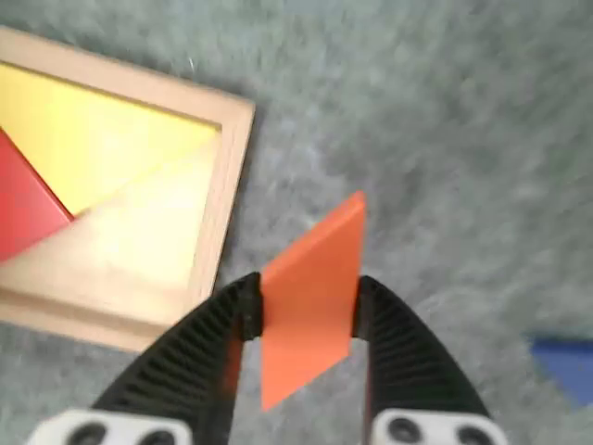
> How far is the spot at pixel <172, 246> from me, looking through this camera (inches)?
around 7.1 in
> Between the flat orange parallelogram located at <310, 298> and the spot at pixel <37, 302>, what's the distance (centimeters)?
around 13.9 cm
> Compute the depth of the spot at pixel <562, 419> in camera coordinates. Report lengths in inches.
around 8.7 in
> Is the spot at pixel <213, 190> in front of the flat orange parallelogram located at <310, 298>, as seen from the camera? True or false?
false
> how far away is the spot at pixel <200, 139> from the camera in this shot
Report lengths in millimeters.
around 154 mm
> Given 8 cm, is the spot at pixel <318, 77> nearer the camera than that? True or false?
false
